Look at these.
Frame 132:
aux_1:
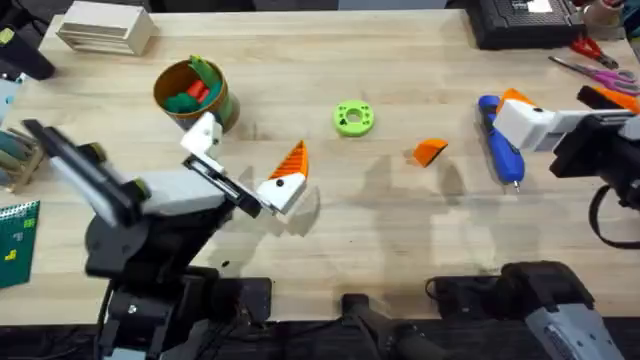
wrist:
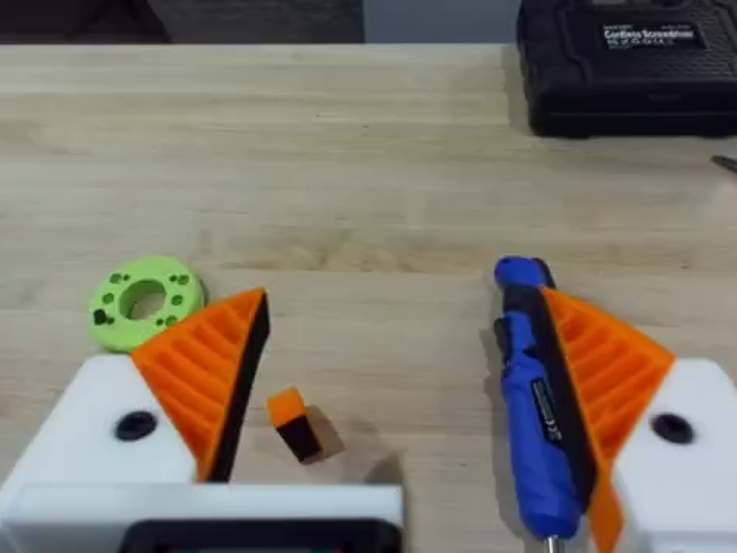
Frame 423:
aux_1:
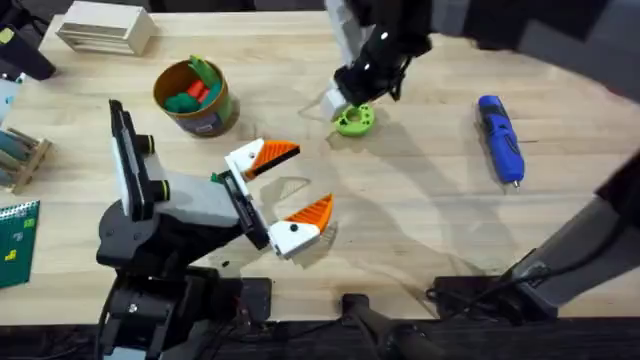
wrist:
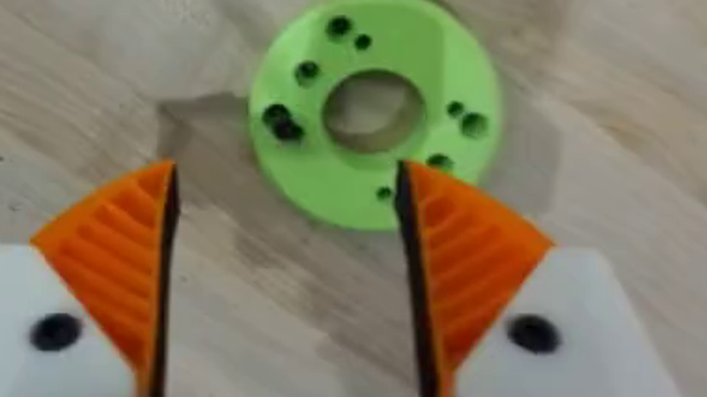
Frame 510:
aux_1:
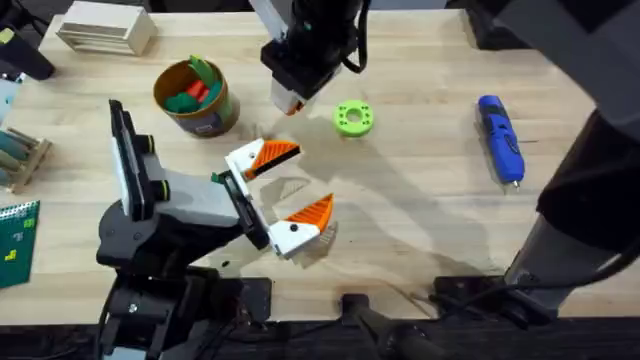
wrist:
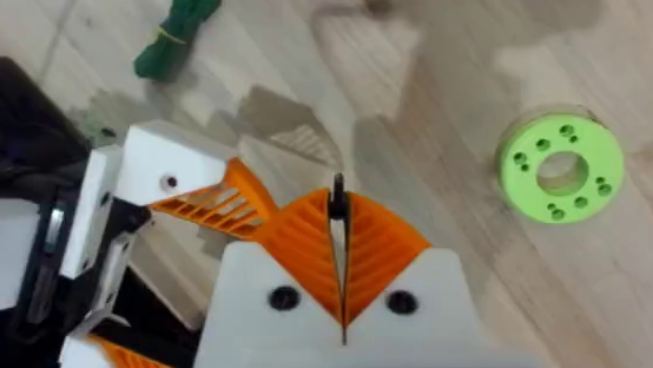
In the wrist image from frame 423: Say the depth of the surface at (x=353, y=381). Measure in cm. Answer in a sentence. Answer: The distance between the camera and the surface at (x=353, y=381) comes out to 30.9 centimetres.
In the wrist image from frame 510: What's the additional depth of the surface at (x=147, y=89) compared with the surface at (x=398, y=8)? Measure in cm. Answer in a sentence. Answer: Subtracting the depth of the surface at (x=398, y=8) from that of the surface at (x=147, y=89) gives 6.0 centimetres.
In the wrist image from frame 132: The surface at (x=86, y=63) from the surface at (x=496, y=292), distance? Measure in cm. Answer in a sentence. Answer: Measured point to point, the surface at (x=86, y=63) and the surface at (x=496, y=292) are 53.9 centimetres apart.
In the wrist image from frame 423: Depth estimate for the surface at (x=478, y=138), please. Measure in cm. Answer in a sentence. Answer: The camera is separated from the surface at (x=478, y=138) by 24.3 centimetres.
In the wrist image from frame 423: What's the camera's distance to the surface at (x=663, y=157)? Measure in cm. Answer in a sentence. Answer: Seen from the camera, the surface at (x=663, y=157) lies at a depth of 27.1 centimetres.
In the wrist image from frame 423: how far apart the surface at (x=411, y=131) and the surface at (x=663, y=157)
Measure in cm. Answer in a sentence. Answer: Between the surface at (x=411, y=131) and the surface at (x=663, y=157), the distance is 9.8 centimetres.
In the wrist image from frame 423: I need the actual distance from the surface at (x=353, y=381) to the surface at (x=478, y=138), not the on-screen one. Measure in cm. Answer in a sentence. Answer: In the real scene, the surface at (x=353, y=381) and the surface at (x=478, y=138) are separated by 12.9 centimetres, point to point.
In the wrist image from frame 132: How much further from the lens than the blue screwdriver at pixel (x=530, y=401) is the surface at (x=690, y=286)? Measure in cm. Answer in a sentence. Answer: The surface at (x=690, y=286) sits deeper in the scene than the blue screwdriver at pixel (x=530, y=401), by 7.9 centimetres.
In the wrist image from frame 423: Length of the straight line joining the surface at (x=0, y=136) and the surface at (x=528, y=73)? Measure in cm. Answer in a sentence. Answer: In the real scene, the surface at (x=0, y=136) and the surface at (x=528, y=73) are separated by 20.4 centimetres, point to point.
